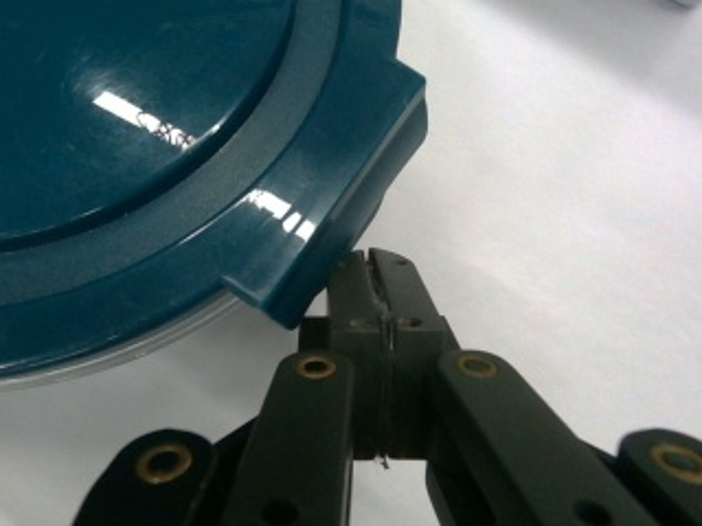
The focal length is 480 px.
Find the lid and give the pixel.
(82, 132)
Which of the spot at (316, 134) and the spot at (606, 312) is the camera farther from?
spot at (606, 312)
